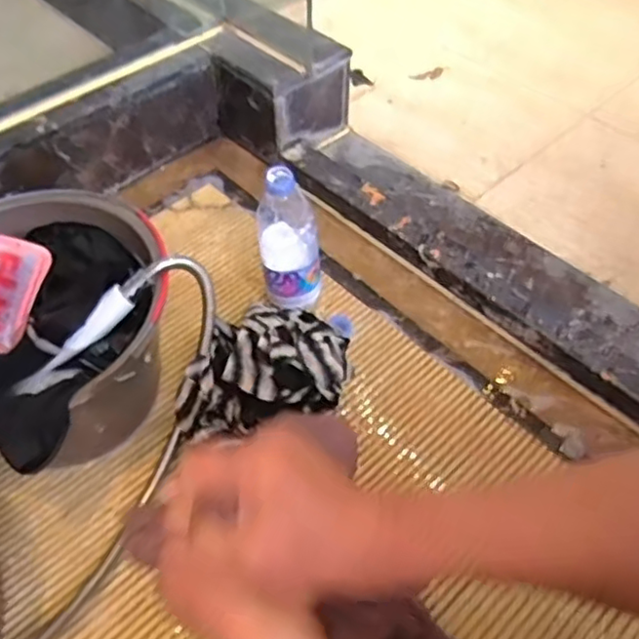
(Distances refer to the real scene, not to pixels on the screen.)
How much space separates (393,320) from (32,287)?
414 millimetres

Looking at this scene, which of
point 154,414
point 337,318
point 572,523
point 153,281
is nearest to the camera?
point 572,523

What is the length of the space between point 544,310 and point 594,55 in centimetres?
61.2

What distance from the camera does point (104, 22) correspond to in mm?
1249

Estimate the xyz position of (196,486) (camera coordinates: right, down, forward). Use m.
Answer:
(-0.064, 0.087, 0.333)

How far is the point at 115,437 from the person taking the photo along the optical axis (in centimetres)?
67.0

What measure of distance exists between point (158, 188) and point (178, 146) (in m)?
0.08

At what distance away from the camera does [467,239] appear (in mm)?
864

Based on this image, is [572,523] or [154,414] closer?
[572,523]

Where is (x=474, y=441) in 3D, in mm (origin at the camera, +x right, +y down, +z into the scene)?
(161, 127, 679)

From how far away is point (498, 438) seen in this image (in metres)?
0.68

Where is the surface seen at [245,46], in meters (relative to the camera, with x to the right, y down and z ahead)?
(-0.108, -0.397, 0.898)

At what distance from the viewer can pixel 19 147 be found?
78.1cm

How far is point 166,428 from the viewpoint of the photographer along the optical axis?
683mm

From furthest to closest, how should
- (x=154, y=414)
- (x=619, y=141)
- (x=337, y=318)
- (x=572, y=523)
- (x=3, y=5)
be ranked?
(x=3, y=5), (x=619, y=141), (x=337, y=318), (x=154, y=414), (x=572, y=523)

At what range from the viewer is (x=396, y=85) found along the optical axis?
3.475 feet

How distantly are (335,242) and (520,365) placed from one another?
296 mm

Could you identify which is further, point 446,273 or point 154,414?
point 446,273

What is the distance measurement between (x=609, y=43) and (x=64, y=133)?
0.94m

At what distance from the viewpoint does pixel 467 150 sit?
0.96 metres

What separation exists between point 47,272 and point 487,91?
77.2 cm

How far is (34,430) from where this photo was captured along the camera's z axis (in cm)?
49.6

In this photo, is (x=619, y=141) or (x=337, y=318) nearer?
(x=337, y=318)
